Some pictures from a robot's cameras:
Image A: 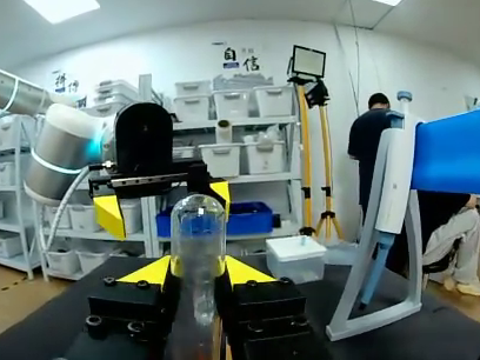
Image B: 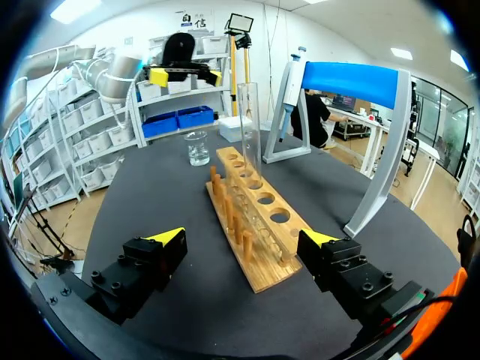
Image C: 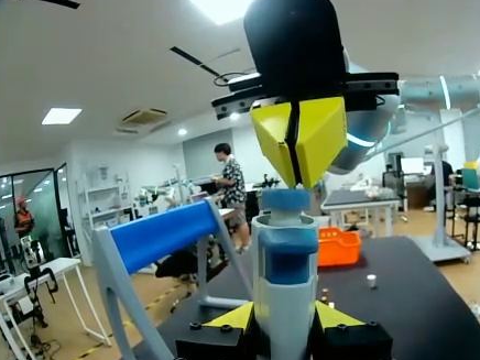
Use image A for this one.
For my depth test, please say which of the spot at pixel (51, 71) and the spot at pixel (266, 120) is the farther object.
spot at pixel (51, 71)
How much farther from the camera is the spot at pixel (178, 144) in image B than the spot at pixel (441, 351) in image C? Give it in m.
0.42
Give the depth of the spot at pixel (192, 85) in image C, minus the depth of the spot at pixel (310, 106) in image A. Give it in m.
1.19
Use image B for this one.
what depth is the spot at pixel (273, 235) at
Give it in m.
0.14
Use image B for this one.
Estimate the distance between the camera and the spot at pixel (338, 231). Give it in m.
0.22
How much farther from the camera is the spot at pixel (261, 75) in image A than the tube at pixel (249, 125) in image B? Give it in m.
2.15
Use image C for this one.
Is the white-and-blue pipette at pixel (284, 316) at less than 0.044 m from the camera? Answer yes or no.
No
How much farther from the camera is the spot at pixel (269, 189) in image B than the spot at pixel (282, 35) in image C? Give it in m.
0.06
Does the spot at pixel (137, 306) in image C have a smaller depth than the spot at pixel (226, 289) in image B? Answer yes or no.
No
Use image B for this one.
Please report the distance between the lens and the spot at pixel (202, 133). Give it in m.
0.43
